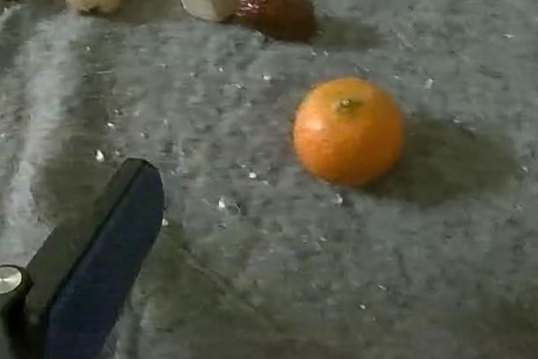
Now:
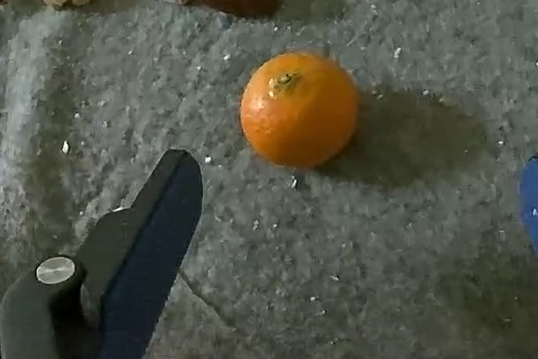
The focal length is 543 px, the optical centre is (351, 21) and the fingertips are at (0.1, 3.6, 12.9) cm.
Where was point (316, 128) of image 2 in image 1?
[372, 149]
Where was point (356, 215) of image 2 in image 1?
[398, 230]
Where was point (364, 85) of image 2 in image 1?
[404, 112]
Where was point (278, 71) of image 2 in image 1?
[336, 95]
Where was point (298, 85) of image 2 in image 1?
[359, 109]
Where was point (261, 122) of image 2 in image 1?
[321, 142]
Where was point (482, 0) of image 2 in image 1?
[502, 40]
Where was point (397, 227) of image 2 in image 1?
[437, 242]
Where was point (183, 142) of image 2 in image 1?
[223, 157]
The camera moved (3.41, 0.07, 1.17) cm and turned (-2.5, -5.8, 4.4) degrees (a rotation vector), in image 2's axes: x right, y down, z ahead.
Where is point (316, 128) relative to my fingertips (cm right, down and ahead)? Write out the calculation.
Same point in image 1: (372, 149)
Lens distortion: small
Without the rotation = (372, 149) rotated by (2.5, 5.8, -4.4) degrees = (436, 121)
Disparity in x = 436 − 316 = 120 px
Pixels from centre = 436 − 351 = 85 px
Depth = (focal length × move right − pixels from centre × move ahead) ÷ disparity = (543 × 3.41 − 85 × 1.17) ÷ 120 = (1851.63 − 99.45) ÷ 120 = 1752.18 ÷ 120 = 14.6 cm
Right of the camera = (x − centre x) × depth ÷ focal length = (316 − 351) × 14.6 ÷ 543 = -0.9 cm
Down from the camera = (y − centre y) × depth ÷ focal length = (128 − 21) × 14.6 ÷ 543 = 2.9 cm
Offset = (right, down, depth) − fingertips = (-0.9, 2.9, 14.6) − (0.1, 3.6, 12.9) = (-1.0, -0.7, 1.7) cm
Between the fingers? no
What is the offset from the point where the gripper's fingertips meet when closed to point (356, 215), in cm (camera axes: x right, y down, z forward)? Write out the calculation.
Same point in image 1: (398, 230)
Lens distortion: large, but it has little effect on this depth
Without the rotation = (398, 230) rotated by (2.5, 5.8, -4.4) degrees = (468, 200)
Disparity in x = 468 − 356 = 112 px
Pixels from centre = 468 − 351 = 117 px
Depth = (focal length × move right − pixels from centre × move ahead) ÷ disparity = (543 × 3.41 − 117 × 1.17) ÷ 112 = (1851.63 − 136.89) ÷ 112 = 1714.74 ÷ 112 = 15.3 cm
Right of the camera ≈ 0.2 cm
Down from the camera ≈ 5.7 cm
Offset = (right, down, depth) − fingertips = (0.2, 5.7, 15.3) − (0.1, 3.6, 12.9) = (0.1, 2.1, 2.4) cm
Between the fingers? no
